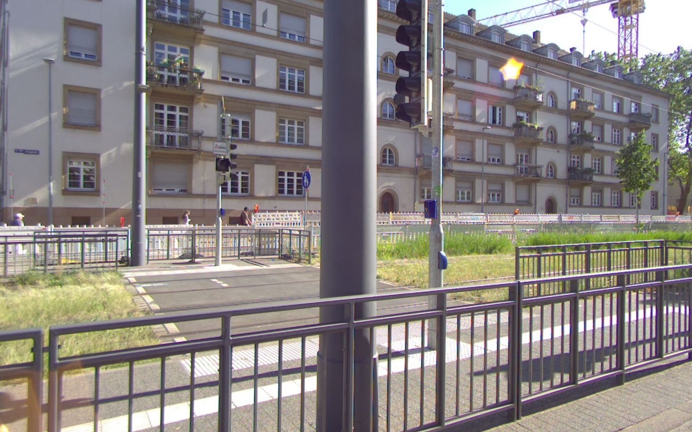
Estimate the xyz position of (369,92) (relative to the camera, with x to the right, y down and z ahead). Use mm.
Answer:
(140, -710, 2574)

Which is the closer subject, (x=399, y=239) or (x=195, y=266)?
(x=195, y=266)

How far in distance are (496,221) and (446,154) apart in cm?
1325

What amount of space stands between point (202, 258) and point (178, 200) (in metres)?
11.7

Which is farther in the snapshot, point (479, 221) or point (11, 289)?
point (479, 221)

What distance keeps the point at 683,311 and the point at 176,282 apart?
28.8 feet

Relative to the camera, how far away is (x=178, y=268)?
35.4ft

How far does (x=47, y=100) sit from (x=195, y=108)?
6984 millimetres

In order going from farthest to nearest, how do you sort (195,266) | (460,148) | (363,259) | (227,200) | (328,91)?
(460,148) → (227,200) → (363,259) → (195,266) → (328,91)

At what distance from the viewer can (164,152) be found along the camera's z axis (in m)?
22.9

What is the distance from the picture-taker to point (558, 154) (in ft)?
136

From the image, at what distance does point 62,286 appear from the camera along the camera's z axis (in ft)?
26.2

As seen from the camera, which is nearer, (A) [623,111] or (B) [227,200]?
(B) [227,200]

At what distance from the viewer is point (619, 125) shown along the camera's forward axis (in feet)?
155

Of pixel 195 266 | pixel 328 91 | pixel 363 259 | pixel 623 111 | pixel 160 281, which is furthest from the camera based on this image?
pixel 623 111

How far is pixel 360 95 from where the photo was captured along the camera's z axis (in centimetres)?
252

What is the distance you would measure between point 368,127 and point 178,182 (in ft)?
75.6

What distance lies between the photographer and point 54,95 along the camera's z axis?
20.2 meters

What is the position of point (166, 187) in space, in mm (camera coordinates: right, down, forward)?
(-9828, -1484, 23269)

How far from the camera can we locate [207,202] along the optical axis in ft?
79.6

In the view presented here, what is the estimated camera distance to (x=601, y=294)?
8086 millimetres

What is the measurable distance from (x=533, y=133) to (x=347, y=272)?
108ft

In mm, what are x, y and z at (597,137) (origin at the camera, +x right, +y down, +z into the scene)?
(25892, -7811, 45459)
